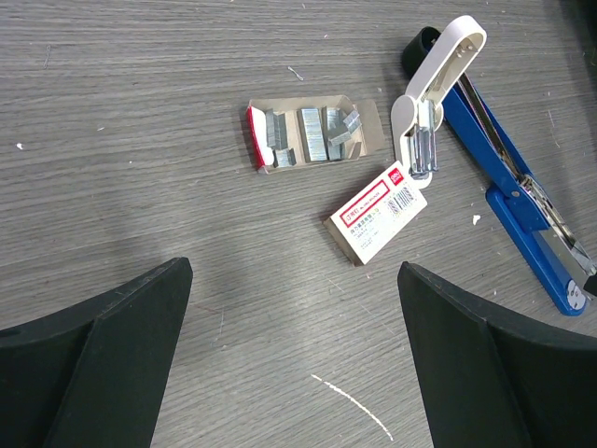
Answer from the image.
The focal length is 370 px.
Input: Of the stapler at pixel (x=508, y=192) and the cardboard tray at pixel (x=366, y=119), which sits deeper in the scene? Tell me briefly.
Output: I think the stapler.
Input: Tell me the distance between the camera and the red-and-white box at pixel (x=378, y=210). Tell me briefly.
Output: It's 9.4 in away.
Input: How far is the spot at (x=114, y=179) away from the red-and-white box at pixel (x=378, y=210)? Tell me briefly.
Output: roughly 6.1 in
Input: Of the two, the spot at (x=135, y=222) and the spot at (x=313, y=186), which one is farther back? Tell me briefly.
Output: The spot at (x=313, y=186) is more distant.
